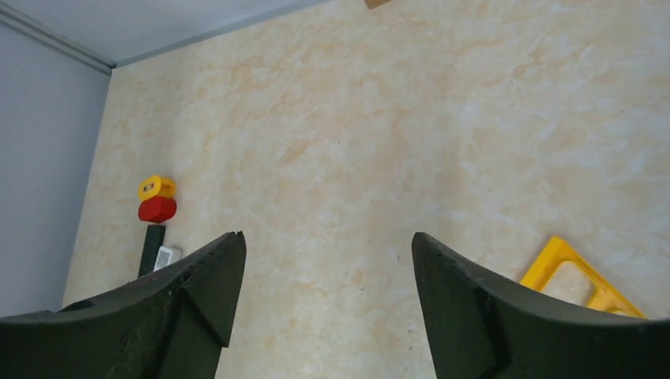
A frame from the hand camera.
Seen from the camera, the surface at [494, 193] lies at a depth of 37.8 cm.
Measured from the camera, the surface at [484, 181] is 38.6 cm away.
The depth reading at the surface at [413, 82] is 45.1 cm.
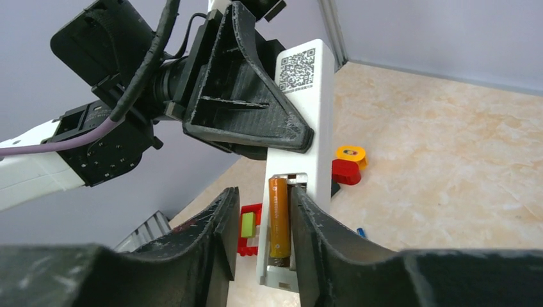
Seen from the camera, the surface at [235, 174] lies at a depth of 72.1 cm.
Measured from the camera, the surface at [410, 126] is 59.8 cm away.
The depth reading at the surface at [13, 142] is 25.6 cm.
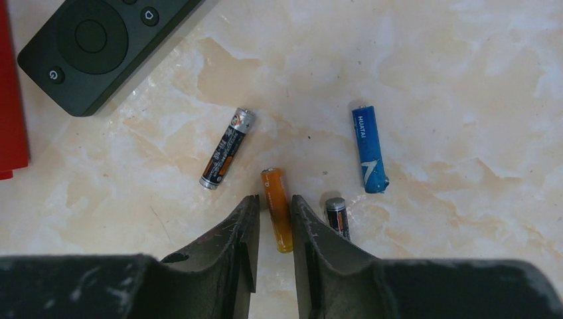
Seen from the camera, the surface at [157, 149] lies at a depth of 14.8 cm.
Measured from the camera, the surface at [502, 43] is 13.8 cm away.
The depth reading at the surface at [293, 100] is 14.3 cm.
